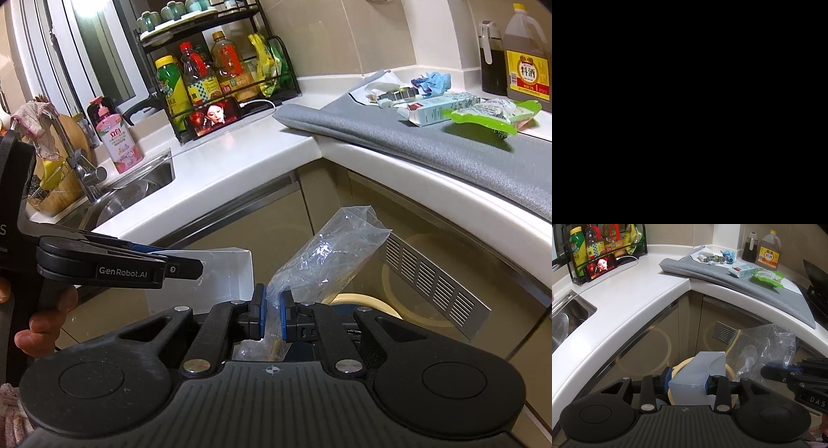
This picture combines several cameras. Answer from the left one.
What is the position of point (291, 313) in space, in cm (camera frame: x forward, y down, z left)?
(10.1, 3.3, -0.7)

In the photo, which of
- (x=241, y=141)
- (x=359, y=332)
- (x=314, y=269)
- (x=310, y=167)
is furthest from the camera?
(x=241, y=141)

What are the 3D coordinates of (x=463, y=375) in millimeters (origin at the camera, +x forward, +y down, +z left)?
(44, 36, -47)

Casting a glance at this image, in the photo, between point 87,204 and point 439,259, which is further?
point 87,204

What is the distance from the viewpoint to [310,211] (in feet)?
1.545

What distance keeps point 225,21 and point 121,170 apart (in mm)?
626

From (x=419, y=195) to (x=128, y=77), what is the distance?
1.026m

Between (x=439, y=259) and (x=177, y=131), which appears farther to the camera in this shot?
(x=177, y=131)

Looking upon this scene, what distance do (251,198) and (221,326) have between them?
0.342 metres

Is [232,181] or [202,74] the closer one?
[232,181]

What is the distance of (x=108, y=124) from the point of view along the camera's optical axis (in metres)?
0.639

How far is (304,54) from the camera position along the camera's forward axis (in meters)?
0.629

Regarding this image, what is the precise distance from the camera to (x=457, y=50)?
1.273 ft

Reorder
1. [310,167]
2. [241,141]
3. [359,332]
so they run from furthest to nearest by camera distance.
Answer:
[241,141], [310,167], [359,332]

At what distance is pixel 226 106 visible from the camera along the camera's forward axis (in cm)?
68.0

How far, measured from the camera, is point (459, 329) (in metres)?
0.282

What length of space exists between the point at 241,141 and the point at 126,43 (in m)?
0.726

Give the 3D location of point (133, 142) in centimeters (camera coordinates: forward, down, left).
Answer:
(73.4, -29.7, 47.0)

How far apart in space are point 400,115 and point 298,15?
464 millimetres

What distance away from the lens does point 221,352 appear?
0.064 meters

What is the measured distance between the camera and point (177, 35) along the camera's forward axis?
610 mm

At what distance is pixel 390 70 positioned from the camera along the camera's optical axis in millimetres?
499

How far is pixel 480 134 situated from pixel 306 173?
0.288m
